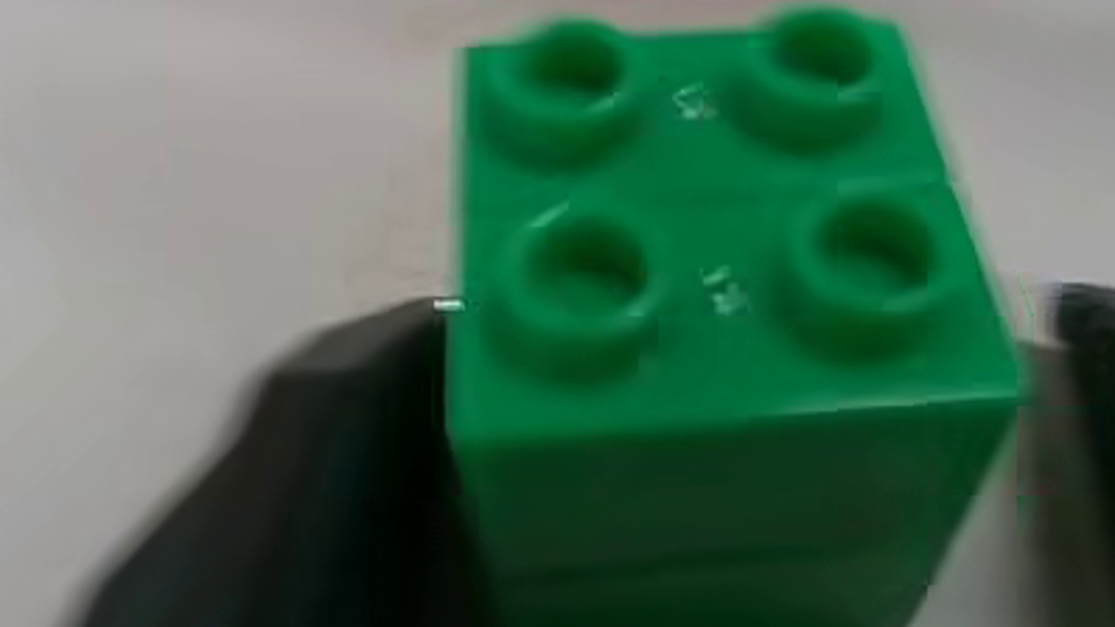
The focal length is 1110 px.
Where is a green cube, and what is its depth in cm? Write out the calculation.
Position in the image: (735, 370)
Edges: (453, 351), (1001, 321)
Span in pixels = sqrt((1001 - 453)**2 + (351 - 321)**2) = 549 px
Actual span ~ 3.4 cm
Distance from the camera = focal length * actual span / span in pixels = 1110 * 3.4 / 549 = 6.9 cm
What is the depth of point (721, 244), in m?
0.071
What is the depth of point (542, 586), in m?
0.074
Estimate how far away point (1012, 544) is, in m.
0.091
